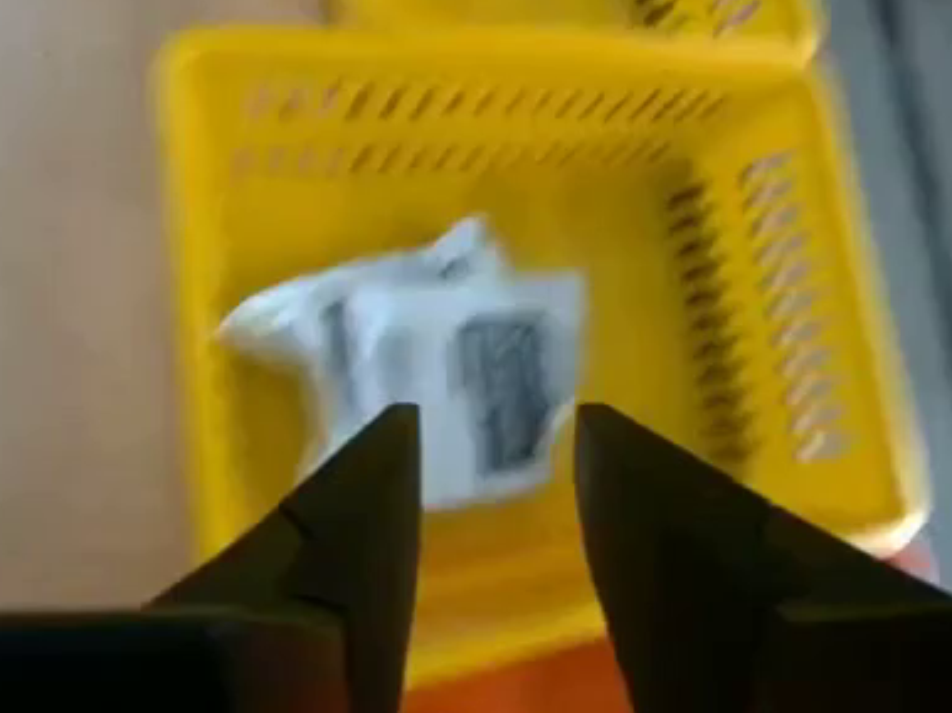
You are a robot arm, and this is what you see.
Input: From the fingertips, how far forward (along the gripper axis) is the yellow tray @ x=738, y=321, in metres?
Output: 0.101
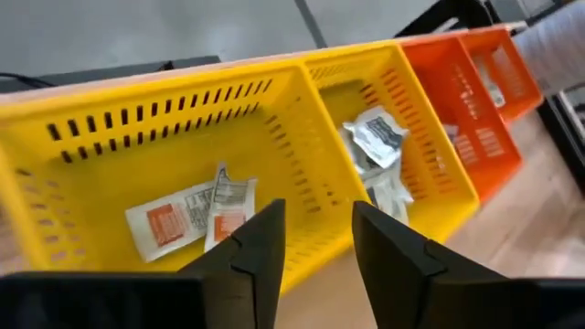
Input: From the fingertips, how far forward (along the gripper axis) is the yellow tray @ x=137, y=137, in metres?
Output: 0.063
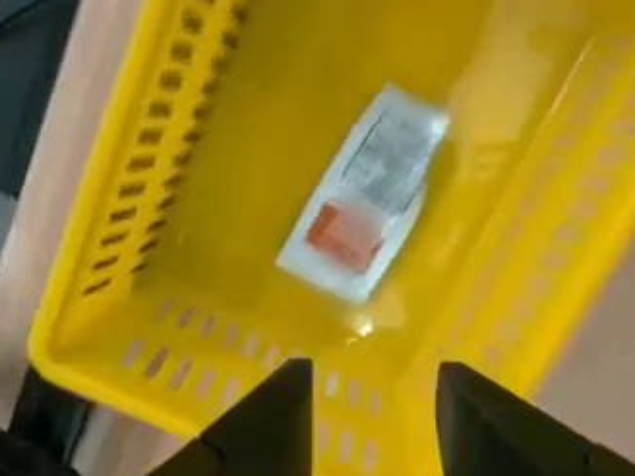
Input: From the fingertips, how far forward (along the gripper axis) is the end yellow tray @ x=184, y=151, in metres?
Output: 0.087
